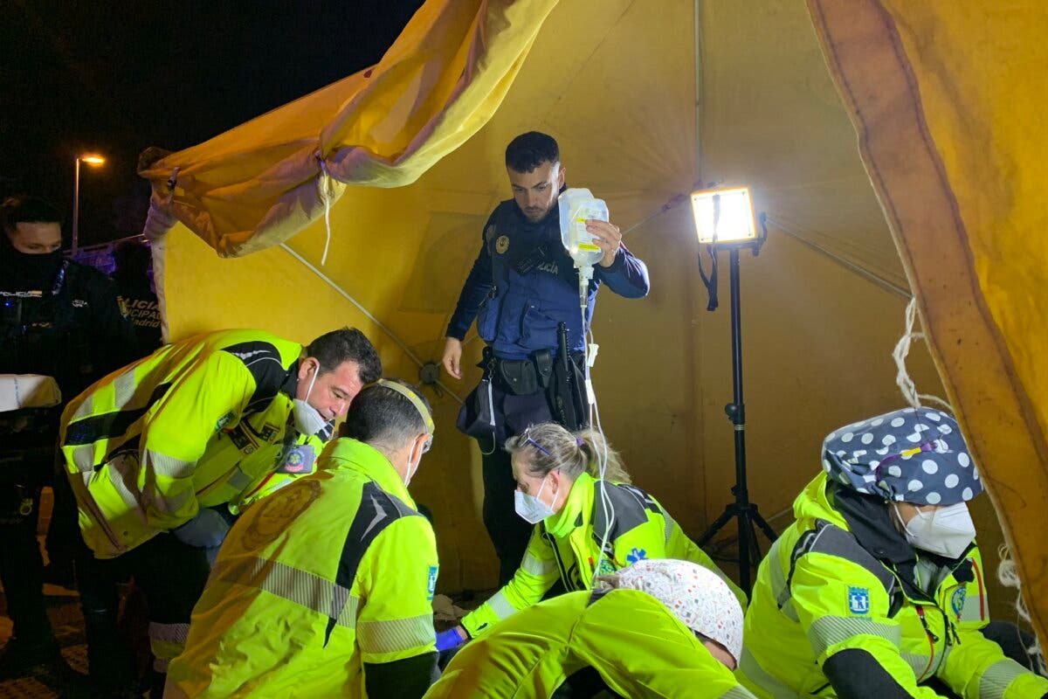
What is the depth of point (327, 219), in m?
2.023
